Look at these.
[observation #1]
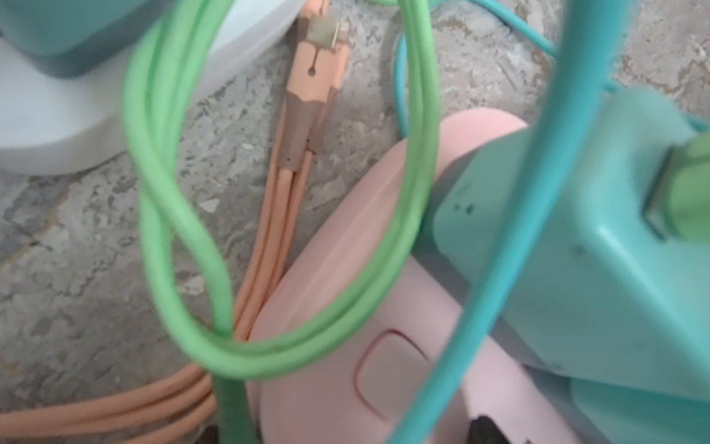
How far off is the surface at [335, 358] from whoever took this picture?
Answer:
Somewhere near 9.4 centimetres.
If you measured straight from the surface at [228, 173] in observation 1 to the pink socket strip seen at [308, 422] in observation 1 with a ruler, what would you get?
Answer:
About 6.1 centimetres.
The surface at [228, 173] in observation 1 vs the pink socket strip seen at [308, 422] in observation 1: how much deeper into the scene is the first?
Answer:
2.5 centimetres more distance.
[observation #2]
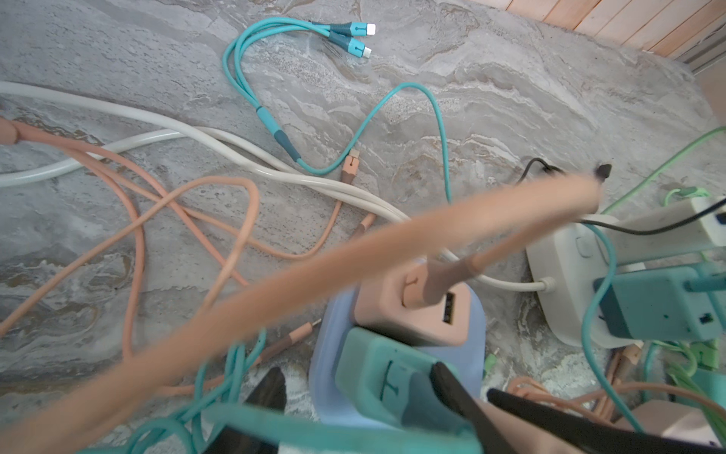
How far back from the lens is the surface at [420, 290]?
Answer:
9.3 centimetres from the camera.
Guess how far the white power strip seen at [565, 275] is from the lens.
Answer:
The white power strip seen at [565, 275] sits about 19.4 centimetres away.
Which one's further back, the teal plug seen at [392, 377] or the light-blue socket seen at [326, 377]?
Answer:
The light-blue socket is more distant.
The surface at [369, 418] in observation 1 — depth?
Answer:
About 9.5 centimetres from the camera.
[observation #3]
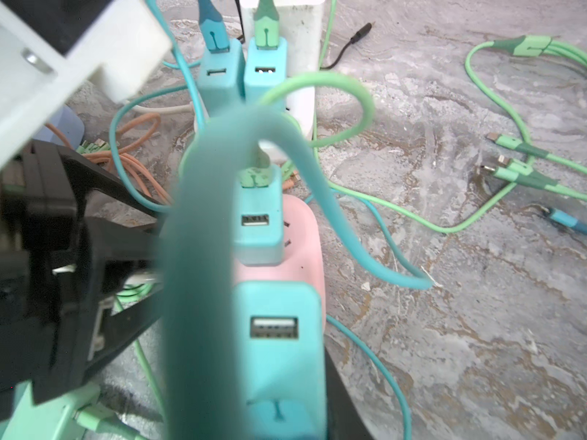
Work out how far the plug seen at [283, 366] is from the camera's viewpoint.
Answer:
6.2 centimetres or so.
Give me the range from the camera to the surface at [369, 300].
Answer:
I'd say 18.0 centimetres.
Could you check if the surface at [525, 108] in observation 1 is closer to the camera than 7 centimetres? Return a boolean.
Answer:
false
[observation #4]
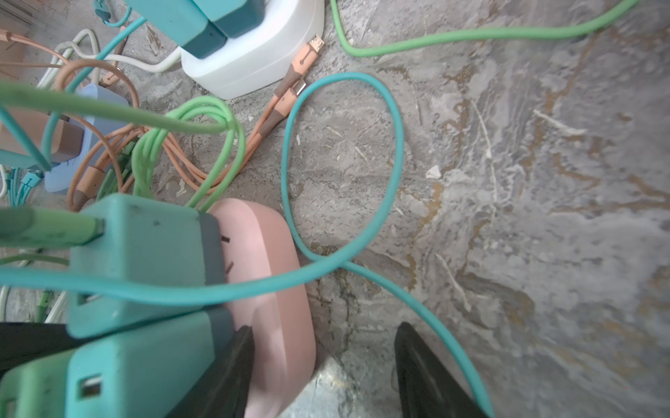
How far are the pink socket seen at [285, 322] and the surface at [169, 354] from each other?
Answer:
I get 3.9 centimetres.
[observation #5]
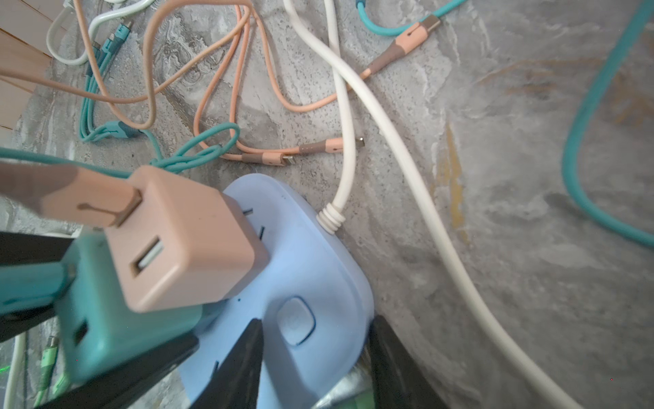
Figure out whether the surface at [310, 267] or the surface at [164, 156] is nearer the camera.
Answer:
The nearer one is the surface at [310, 267].
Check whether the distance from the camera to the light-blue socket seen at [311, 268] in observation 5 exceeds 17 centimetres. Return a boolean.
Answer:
false
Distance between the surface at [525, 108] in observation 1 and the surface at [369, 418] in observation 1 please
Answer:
I'd say 11.3 centimetres.
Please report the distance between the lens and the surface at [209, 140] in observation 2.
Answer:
The depth is 17.0 centimetres.
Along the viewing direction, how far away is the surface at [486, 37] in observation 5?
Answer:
11.4 centimetres from the camera.
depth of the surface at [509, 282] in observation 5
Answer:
The depth is 9.4 centimetres.
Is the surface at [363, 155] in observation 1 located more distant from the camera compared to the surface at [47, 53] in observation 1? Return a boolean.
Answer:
true
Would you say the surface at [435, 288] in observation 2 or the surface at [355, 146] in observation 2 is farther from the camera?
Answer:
The farther one is the surface at [355, 146] in observation 2.
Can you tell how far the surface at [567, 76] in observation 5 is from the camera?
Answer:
Around 9.9 centimetres.
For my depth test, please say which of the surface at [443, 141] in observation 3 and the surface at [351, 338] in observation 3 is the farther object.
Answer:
My answer is the surface at [443, 141] in observation 3.
